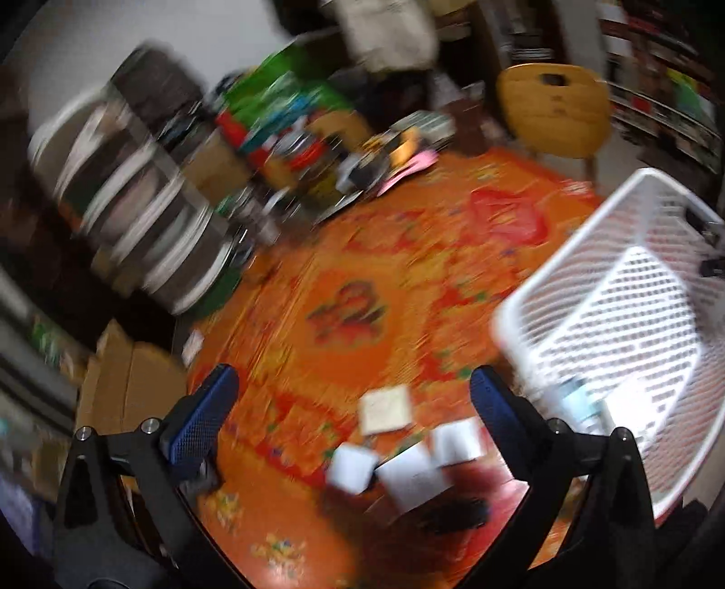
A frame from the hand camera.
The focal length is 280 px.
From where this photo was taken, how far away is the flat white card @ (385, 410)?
27.1 centimetres.
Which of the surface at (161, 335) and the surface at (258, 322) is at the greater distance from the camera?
The surface at (161, 335).
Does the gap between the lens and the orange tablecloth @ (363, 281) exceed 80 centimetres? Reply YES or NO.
NO.
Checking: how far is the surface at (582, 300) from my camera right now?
23.5 centimetres.
